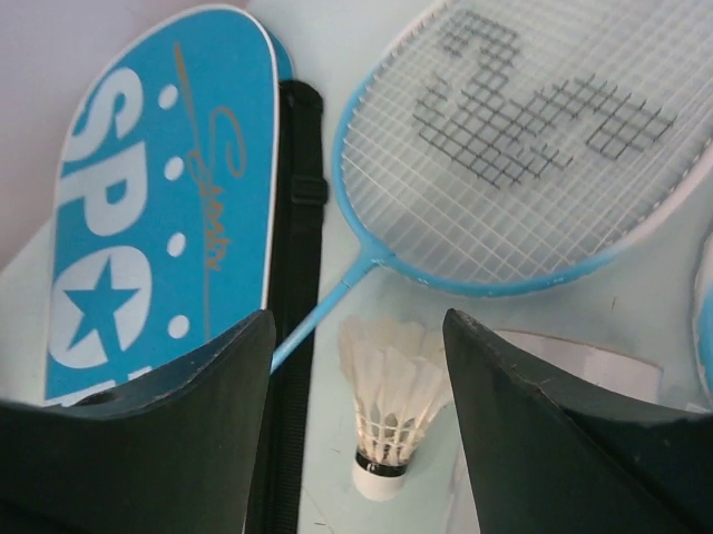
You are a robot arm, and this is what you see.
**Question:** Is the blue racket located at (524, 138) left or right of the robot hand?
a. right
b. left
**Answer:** a.

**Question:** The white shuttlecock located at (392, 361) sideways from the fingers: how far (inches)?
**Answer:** 0.6 inches right

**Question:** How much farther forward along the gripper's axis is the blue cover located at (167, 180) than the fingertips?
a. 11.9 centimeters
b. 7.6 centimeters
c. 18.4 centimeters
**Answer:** c.

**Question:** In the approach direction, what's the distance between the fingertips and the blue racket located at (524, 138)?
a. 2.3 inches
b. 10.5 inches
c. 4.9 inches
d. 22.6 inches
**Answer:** c.

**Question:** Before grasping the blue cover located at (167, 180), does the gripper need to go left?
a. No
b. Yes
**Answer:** b.

